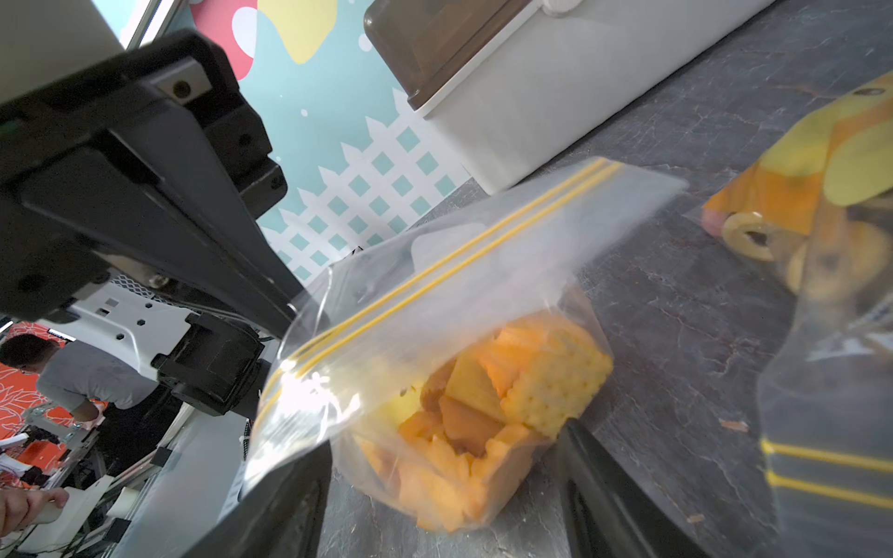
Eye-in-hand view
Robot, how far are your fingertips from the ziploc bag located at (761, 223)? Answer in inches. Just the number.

6.8

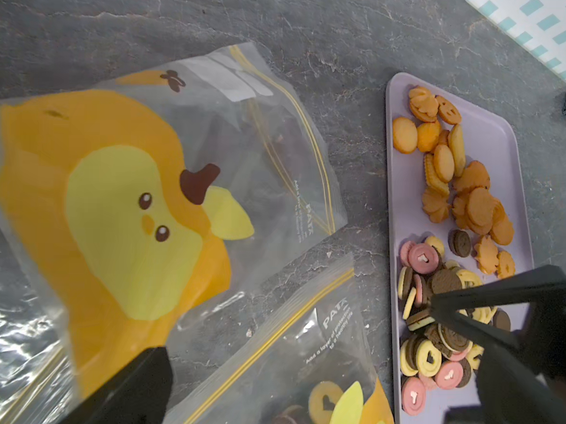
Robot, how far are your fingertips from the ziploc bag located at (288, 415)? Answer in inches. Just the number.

6.4

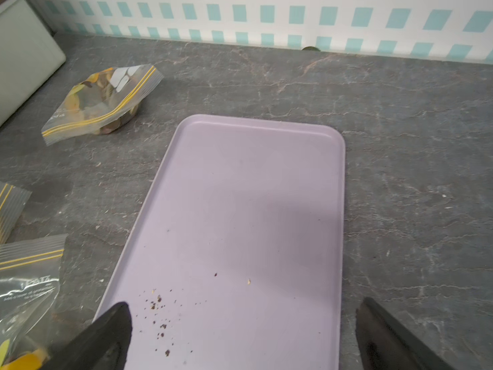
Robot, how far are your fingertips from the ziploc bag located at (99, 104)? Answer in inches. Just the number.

15.0

